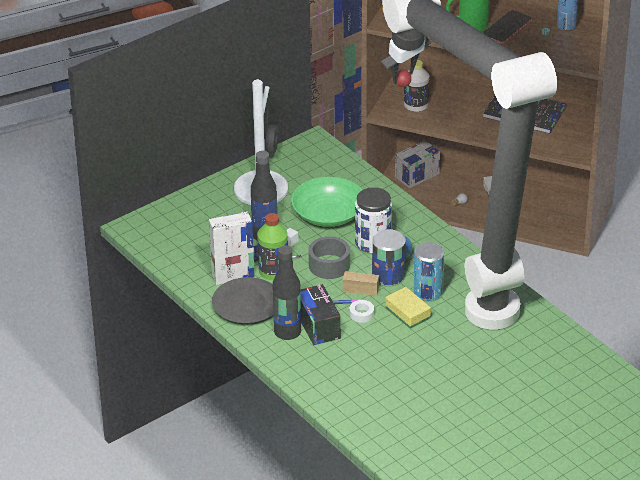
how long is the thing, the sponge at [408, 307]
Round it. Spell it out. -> ten centimetres
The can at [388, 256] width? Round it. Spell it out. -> seven centimetres
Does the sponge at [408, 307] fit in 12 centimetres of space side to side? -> yes
